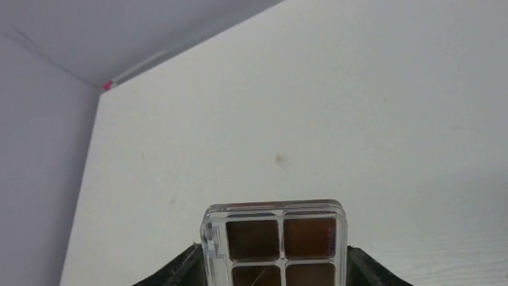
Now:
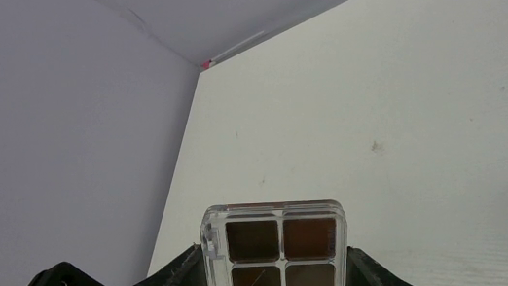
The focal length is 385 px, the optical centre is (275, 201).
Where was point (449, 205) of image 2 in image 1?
[348, 209]
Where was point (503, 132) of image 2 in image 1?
[388, 139]
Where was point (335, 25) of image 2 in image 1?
[234, 45]
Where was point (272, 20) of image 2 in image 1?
[174, 40]
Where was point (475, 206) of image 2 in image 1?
[370, 208]
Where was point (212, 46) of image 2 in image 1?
[113, 66]
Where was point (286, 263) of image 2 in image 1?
moved
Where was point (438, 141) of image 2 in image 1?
[334, 150]
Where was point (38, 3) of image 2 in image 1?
out of view
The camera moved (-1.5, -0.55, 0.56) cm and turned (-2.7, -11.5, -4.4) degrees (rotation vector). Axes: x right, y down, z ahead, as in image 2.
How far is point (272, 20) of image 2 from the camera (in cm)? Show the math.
Same point in image 1: (174, 40)
Lens distortion: small
With the camera's turn undone = (174, 40) rotated by (2.7, 11.5, 4.4) degrees = (265, 19)
Parallax in x = 265 − 272 = -7 px, too small to triangulate
Depth by eye ≈ 71.5 cm
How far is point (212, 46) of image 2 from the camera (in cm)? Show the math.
Same point in image 1: (113, 66)
Lens distortion: small
With the camera's turn undone = (113, 66) rotated by (2.7, 11.5, 4.4) degrees = (207, 45)
Parallax in x = 207 − 212 = -5 px, too small to triangulate
Depth by eye ≈ 82.4 cm
